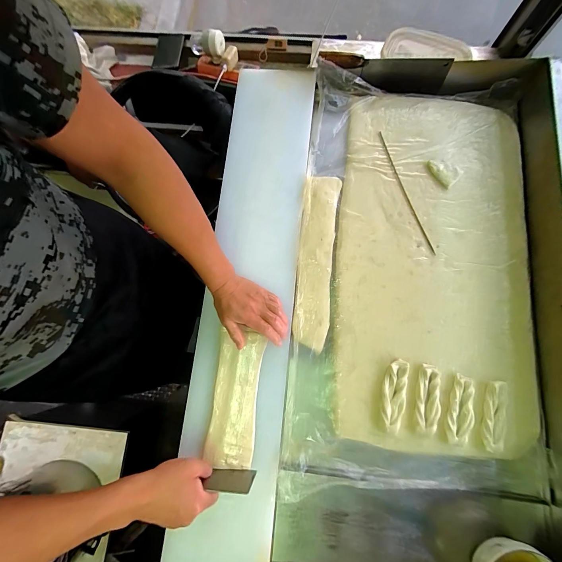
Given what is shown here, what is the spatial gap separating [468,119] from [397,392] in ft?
2.07

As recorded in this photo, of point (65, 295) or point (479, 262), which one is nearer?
point (65, 295)

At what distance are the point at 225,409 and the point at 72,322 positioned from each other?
0.942 feet

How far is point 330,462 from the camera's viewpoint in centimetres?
48.9

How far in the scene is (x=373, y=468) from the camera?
0.48m

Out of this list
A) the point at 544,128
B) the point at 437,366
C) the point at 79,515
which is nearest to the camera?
the point at 79,515

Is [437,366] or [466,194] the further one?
[466,194]

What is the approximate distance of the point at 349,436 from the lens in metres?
0.49

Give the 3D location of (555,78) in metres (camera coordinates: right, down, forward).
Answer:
(0.553, -0.410, 0.550)

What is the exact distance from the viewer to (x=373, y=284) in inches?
21.30

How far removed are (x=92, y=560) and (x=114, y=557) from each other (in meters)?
0.34

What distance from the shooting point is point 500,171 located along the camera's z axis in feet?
1.89

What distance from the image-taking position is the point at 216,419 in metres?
0.50

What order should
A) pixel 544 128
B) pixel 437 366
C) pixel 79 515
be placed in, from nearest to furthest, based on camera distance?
pixel 79 515 → pixel 437 366 → pixel 544 128

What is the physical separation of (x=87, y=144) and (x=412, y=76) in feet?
2.37

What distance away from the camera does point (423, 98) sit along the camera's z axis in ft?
2.17

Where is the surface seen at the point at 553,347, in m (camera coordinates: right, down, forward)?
(0.471, 0.115, 0.471)

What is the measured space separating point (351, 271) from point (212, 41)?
836mm

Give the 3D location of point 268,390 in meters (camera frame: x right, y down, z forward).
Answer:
(-0.022, 0.202, 0.504)

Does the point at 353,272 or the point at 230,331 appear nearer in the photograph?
the point at 230,331

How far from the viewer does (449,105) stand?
2.136 feet

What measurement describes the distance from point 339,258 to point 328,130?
341 millimetres

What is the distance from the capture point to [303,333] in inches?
20.90
